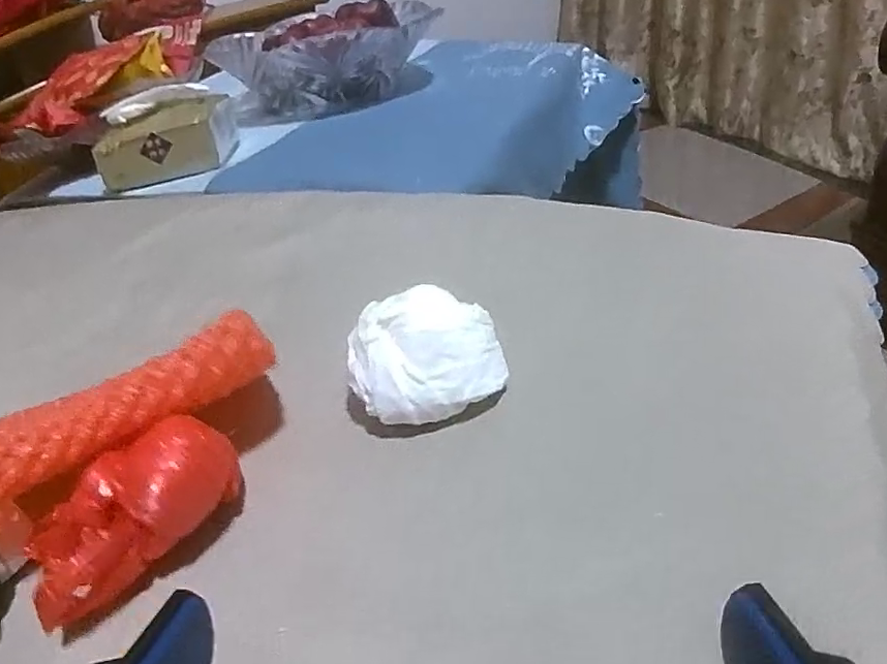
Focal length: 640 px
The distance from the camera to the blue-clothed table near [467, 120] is 536 mm.
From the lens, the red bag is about 177 mm away.
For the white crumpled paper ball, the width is 58 mm.
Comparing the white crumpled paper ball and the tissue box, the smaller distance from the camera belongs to the white crumpled paper ball.
